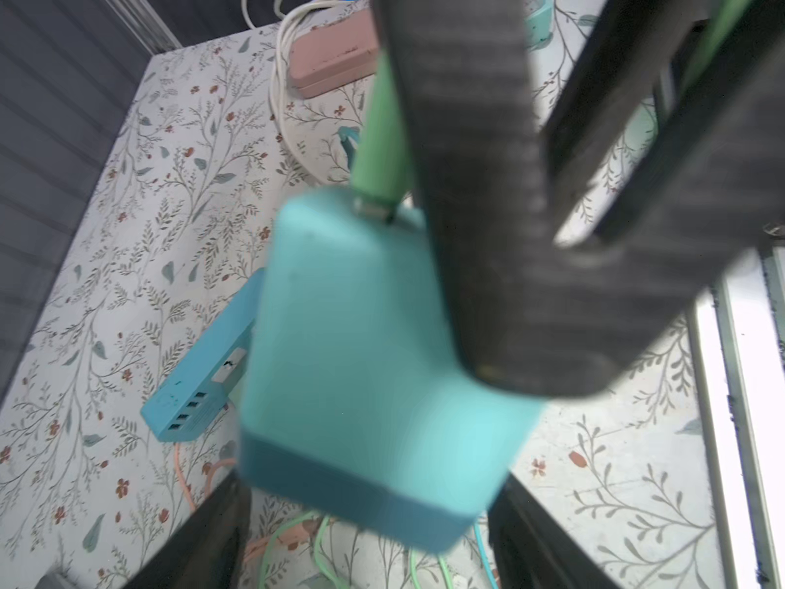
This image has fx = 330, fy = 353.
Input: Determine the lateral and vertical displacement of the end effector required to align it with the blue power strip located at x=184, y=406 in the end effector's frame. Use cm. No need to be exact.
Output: 15 to the left; 11 down
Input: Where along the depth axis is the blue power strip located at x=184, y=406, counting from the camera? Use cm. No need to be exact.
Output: 27
